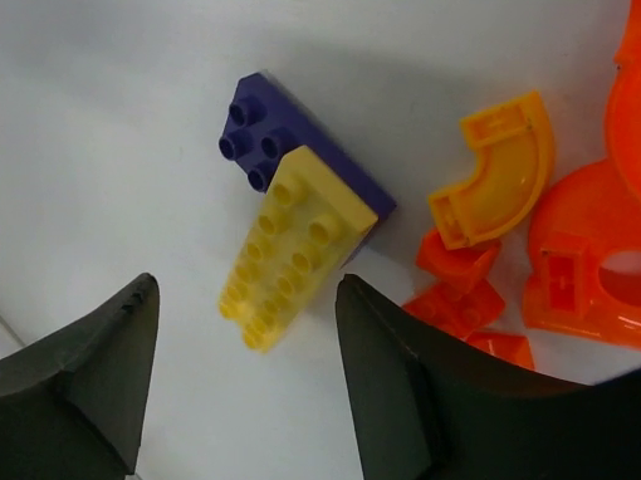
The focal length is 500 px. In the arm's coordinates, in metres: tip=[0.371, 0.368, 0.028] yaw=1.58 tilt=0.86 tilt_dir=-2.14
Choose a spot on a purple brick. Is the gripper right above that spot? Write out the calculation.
Purple brick: at (265, 126)
Going straight down, the gripper lands at: (287, 262)
Gap right in the image ~ -0.017 m
Gap up in the image ~ 0.041 m
Image right, in the arm's axes = (cos(yaw), sin(yaw)) = (cos(1.58), sin(1.58)) = (-0.009, 1.000)
Image up, in the arm's axes = (-sin(yaw), cos(yaw)) = (-1.000, -0.009)
Move = gap right * image right + gap up * image up = -0.017 * (-0.009, 1.000) + 0.041 * (-1.000, -0.009) = (-0.041, -0.017) m
Goal = tip + move = (0.371, 0.368) + (-0.041, -0.017) = (0.330, 0.351) m
Length of the move = sqrt((-0.041)**2 + (-0.017)**2) = 0.044 m
Lined up (within 0.02 m)? 0.044 >= 0.02, so no
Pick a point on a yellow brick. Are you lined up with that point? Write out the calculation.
Yellow brick: at (313, 220)
Going straight down, the gripper lands at: (287, 262)
Gap right in the image ~ 0.012 m
Gap up in the image ~ 0.021 m
Image right, in the arm's axes = (cos(yaw), sin(yaw)) = (cos(1.58), sin(1.58)) = (-0.009, 1.000)
Image up, in the arm's axes = (-sin(yaw), cos(yaw)) = (-1.000, -0.009)
Move = gap right * image right + gap up * image up = 0.012 * (-0.009, 1.000) + 0.021 * (-1.000, -0.009) = (-0.021, 0.012) m
Goal = tip + move = (0.371, 0.368) + (-0.021, 0.012) = (0.350, 0.380) m
Length of the move = sqrt((-0.021)**2 + 0.012**2) = 0.024 m
Lined up (within 0.02 m)? 0.024 >= 0.02, so no
